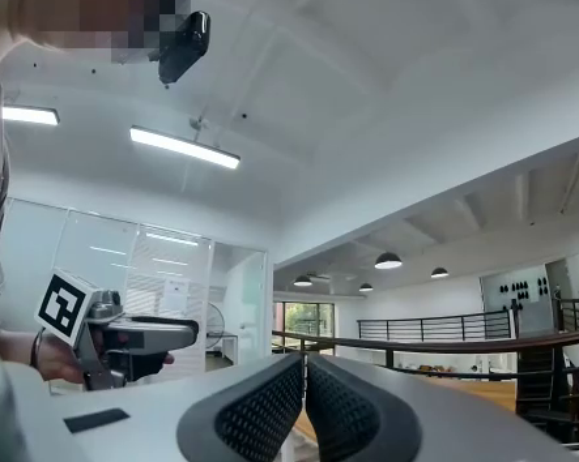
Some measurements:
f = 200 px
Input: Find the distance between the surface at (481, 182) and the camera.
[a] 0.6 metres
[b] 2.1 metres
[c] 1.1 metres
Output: c
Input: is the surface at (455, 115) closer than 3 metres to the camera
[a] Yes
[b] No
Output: a
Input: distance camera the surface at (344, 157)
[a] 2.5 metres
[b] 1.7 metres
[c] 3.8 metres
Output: a
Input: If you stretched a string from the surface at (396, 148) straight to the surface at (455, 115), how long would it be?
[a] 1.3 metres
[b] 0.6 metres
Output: b
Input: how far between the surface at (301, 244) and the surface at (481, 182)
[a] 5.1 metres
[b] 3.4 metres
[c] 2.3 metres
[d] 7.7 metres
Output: c
